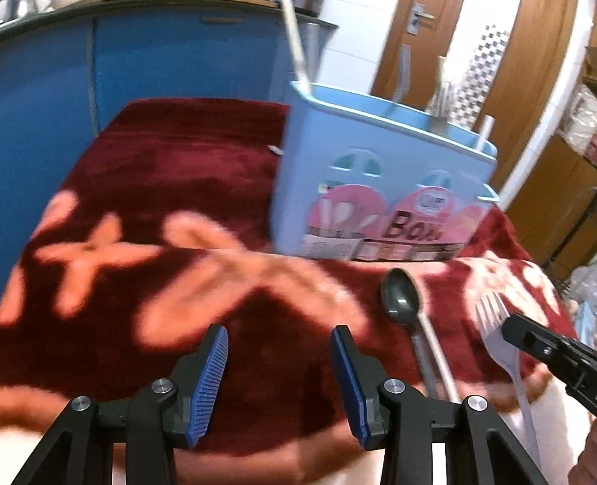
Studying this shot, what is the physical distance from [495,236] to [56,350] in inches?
18.08

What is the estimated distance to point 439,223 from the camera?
203 mm

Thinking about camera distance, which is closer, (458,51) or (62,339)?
(62,339)

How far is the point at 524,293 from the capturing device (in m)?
0.237

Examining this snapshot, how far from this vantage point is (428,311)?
7.51 inches

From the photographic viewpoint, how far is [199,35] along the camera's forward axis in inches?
20.96

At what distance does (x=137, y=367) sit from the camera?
12.0 centimetres

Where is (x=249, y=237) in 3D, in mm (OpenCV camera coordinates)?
(-39, -4, 227)

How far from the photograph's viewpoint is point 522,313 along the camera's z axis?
216 mm

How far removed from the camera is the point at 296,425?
120mm

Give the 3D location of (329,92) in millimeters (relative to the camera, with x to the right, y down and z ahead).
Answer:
(23, -107, 182)

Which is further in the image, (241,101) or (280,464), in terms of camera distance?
(241,101)

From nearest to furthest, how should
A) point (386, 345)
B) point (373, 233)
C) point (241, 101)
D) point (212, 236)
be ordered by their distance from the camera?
point (386, 345) → point (373, 233) → point (212, 236) → point (241, 101)

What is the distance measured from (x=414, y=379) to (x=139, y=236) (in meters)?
0.219

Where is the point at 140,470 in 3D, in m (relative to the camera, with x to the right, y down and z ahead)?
(-0.034, 0.049, 0.039)

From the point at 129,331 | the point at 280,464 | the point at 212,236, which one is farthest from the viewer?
the point at 212,236

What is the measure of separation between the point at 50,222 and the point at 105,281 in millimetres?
98

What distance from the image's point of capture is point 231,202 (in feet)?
0.782

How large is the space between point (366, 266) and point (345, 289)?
3.3cm

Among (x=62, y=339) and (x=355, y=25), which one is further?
(x=355, y=25)

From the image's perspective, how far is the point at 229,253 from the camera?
0.617ft

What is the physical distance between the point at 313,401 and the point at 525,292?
0.884 ft

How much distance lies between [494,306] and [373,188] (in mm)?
120
